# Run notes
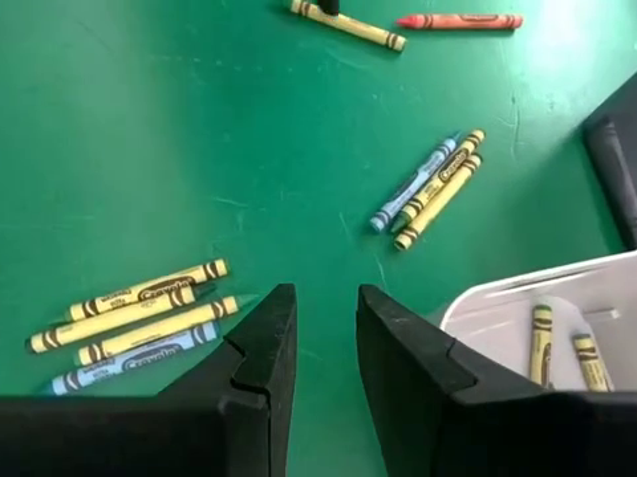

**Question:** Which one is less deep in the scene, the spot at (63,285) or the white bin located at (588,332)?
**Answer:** The spot at (63,285)

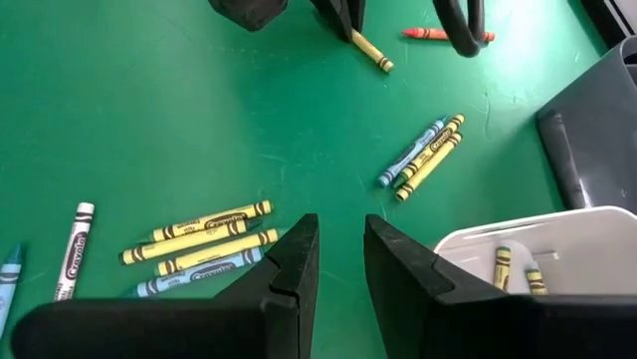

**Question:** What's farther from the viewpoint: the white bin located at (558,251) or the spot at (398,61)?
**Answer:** The spot at (398,61)

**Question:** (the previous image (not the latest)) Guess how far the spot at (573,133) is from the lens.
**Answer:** ~29.3 centimetres

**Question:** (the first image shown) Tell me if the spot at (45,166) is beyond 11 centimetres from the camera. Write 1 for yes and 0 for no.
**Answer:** 1

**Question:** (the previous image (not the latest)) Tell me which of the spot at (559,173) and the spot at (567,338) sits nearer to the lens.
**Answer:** The spot at (567,338)

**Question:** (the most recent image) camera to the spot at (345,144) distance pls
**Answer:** ~25.4 centimetres

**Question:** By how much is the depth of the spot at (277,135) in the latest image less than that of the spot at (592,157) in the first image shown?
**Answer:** 4.0 centimetres

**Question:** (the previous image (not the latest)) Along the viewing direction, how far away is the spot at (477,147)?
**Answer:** ~27.6 centimetres

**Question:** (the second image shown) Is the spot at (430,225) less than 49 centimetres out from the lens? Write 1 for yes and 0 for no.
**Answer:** 1

